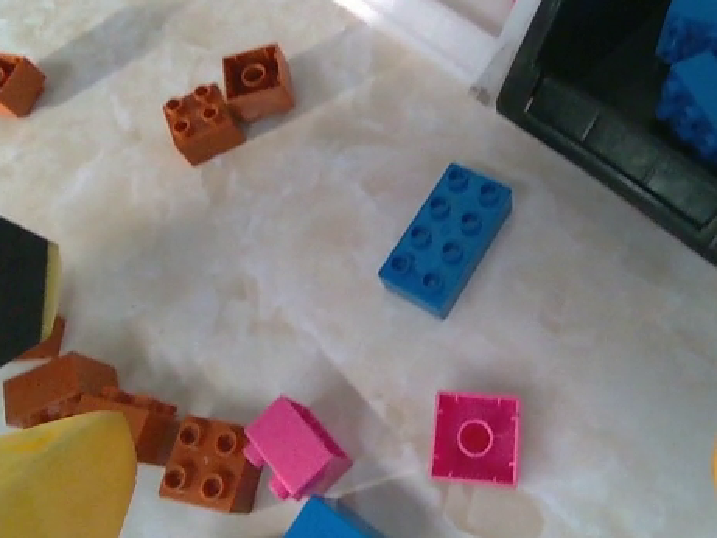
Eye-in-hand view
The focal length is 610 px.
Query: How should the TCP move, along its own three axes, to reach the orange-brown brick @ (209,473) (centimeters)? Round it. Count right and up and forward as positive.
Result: (-8, -12, 10)
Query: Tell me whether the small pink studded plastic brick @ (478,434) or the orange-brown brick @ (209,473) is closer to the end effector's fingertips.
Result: small pink studded plastic brick
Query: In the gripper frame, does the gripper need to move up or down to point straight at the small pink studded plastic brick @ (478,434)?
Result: down
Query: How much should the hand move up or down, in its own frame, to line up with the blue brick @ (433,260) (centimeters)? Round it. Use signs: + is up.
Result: -6
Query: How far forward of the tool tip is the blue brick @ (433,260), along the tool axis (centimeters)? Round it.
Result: 16
